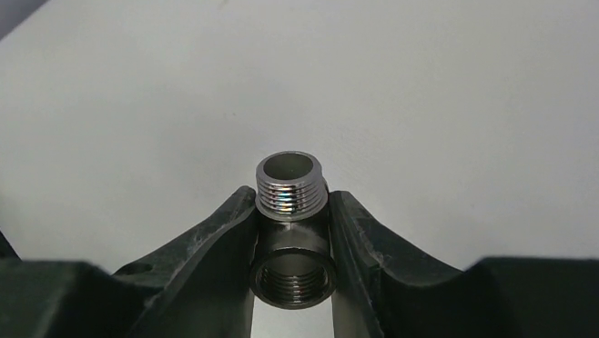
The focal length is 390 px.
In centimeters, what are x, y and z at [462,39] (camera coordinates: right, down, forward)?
(20.1, -16.0, 47.3)

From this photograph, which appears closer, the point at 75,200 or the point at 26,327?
the point at 26,327

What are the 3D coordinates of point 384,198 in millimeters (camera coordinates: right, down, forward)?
(92, 31, 425)

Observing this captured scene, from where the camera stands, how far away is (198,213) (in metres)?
0.457

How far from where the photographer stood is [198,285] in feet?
0.227

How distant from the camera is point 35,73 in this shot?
0.572 meters

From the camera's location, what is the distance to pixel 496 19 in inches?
18.69

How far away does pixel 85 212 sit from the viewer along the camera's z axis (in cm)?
48.4

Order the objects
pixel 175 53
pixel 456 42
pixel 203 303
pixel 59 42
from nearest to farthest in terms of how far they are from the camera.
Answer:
1. pixel 203 303
2. pixel 456 42
3. pixel 175 53
4. pixel 59 42

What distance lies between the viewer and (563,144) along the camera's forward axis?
411mm

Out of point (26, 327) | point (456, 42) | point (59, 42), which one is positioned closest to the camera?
point (26, 327)

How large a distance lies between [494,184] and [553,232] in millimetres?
69

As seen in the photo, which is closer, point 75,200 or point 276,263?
point 276,263

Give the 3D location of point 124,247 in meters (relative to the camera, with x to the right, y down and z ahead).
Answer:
(-0.204, 0.091, 0.461)

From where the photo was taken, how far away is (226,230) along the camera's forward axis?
9.8 cm

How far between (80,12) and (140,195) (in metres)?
0.338

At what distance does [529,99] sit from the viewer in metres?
0.434

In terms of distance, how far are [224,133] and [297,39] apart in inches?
6.23

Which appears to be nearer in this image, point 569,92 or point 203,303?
point 203,303

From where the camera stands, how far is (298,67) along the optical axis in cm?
49.8

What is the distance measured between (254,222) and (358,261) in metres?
0.044

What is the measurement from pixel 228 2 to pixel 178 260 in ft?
1.793

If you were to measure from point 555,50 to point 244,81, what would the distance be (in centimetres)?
37.7
